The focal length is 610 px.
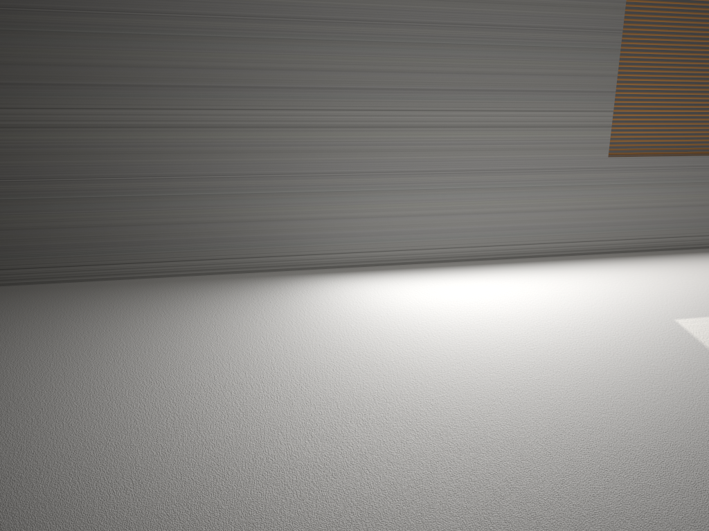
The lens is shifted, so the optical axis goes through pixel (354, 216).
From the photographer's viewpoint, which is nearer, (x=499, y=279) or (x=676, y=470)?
(x=676, y=470)

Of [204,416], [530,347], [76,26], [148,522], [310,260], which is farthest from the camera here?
[310,260]

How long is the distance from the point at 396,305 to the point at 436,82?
1.36 meters

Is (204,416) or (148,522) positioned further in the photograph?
(204,416)

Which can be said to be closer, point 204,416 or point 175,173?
point 204,416

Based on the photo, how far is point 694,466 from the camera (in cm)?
192

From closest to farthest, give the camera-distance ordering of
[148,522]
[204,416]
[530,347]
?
[148,522] → [204,416] → [530,347]

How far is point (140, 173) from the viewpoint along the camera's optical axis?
338cm

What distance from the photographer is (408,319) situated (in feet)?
9.89

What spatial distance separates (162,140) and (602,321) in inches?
98.2

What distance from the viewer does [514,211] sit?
3946 millimetres

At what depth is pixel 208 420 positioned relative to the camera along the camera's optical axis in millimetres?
2118

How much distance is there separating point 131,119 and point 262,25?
87 centimetres

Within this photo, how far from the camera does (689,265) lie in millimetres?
3962

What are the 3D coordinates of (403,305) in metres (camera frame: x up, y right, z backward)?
(-0.46, 0.25, -3.19)

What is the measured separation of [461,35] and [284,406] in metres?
2.41

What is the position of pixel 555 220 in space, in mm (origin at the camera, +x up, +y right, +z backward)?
(-28, 1324, -4030)

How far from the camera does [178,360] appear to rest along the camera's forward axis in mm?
2544

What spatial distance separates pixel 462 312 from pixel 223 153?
5.16ft

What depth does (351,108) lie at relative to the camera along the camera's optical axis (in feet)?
11.7

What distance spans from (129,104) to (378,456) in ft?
7.56

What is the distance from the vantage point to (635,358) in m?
2.64

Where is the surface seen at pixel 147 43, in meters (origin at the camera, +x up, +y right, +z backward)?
(0.91, -1.09, -3.23)
